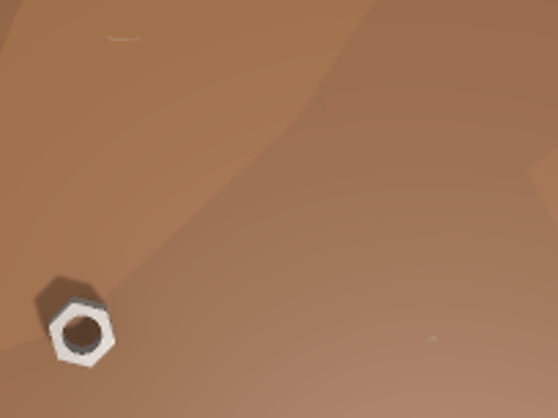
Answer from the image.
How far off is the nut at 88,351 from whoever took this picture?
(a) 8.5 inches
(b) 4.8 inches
a
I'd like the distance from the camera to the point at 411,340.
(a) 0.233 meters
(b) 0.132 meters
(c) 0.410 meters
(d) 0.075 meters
a
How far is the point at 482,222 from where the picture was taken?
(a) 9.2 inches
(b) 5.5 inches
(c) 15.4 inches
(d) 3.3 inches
a
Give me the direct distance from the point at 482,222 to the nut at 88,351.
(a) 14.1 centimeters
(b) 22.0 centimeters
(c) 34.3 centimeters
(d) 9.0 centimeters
d
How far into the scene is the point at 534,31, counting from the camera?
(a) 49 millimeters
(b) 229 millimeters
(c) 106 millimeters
b
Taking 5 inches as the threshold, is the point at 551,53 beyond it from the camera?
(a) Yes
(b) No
a
